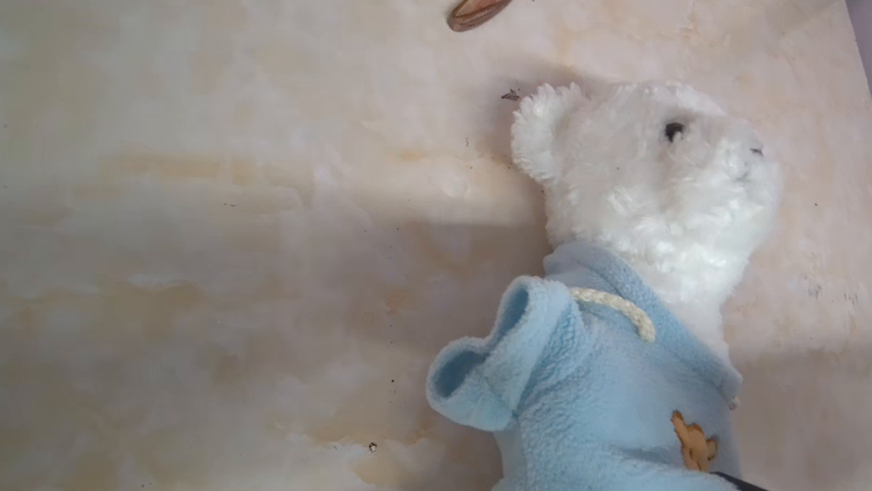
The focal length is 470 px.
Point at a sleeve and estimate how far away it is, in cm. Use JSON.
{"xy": [481, 371], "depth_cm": 14.9}
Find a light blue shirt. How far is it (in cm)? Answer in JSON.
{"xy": [578, 393], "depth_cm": 15.5}
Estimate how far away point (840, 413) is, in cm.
40.8
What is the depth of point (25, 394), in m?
0.152
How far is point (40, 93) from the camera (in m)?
0.169
